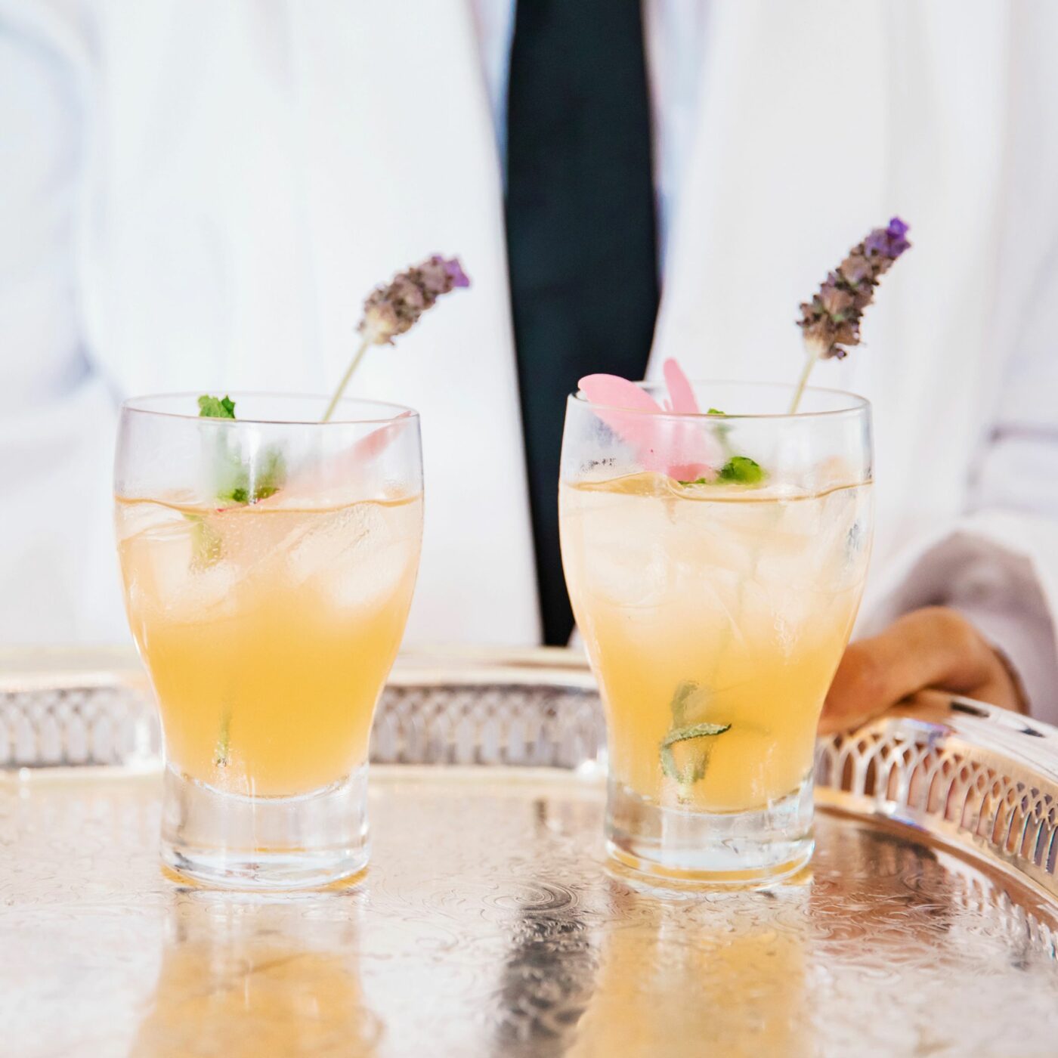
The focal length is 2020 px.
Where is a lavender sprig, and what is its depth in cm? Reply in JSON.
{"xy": [848, 298], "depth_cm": 43.1}
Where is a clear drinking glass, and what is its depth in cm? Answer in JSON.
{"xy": [716, 615], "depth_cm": 44.2}
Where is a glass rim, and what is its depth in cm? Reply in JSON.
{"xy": [274, 396], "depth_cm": 47.0}
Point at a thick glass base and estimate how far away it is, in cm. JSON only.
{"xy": [264, 833], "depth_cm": 44.7}
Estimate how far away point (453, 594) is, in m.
0.68
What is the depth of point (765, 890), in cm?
45.9
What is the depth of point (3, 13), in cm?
69.9
